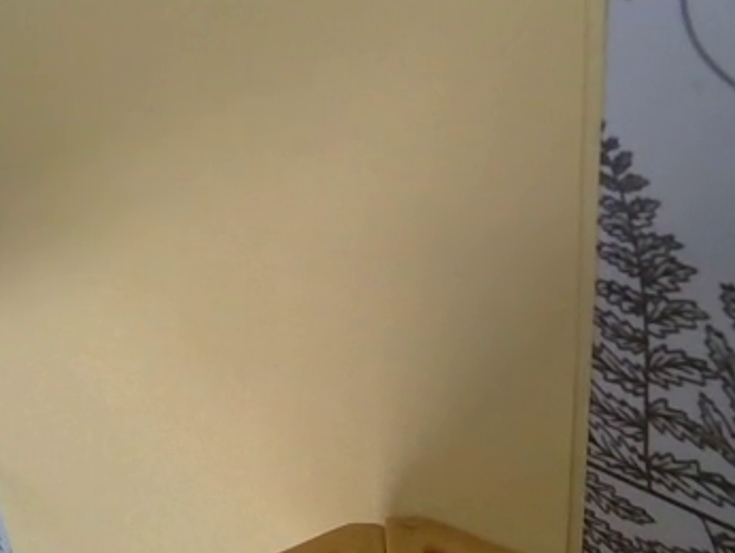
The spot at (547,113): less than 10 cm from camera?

Yes

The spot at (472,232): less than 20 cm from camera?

Yes

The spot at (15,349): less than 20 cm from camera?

Yes

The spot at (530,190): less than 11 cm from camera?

Yes

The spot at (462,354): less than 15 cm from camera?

Yes

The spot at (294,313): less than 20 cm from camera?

Yes

